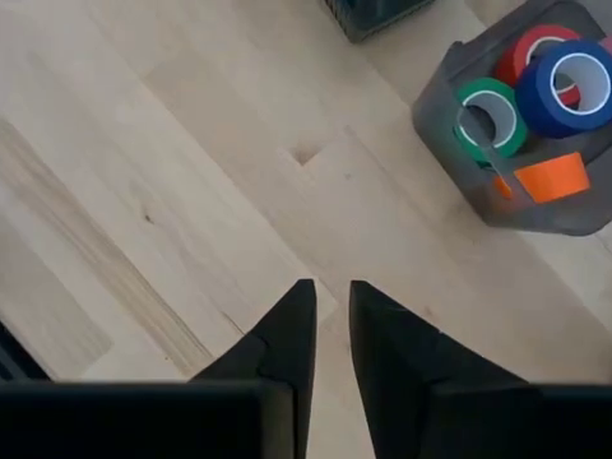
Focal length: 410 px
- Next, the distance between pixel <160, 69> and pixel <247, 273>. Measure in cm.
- 16.7 centimetres
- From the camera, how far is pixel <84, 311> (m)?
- 0.293 metres
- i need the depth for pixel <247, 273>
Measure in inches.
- 12.0 inches
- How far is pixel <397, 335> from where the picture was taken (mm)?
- 74 millimetres
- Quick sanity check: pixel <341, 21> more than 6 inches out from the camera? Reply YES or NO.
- YES
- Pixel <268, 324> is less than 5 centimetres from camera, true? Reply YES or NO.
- NO
